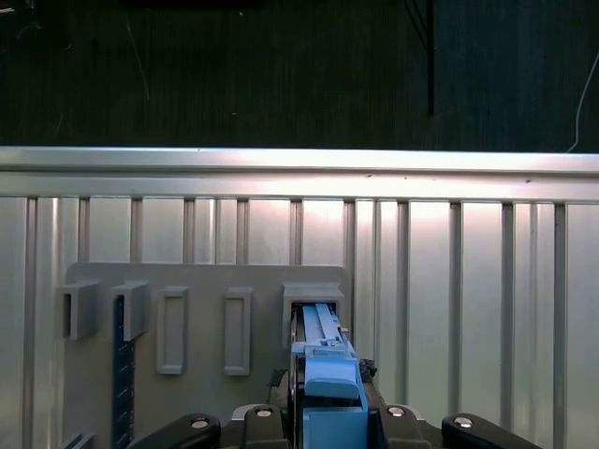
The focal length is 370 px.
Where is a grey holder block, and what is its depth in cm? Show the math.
Position in the image: (238, 296)
Endpoints: (237, 375), (238, 287)
Size in the image = √((238 - 237)² + (375 - 287)²) = 88 px
Actual size ≈ 6.1 cm
Distance = focal length · actual size / size in the image = 370 · 6.1 / 88 = 25.6 cm
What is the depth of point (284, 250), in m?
0.274
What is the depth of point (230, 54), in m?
1.090
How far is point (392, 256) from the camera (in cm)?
27.6
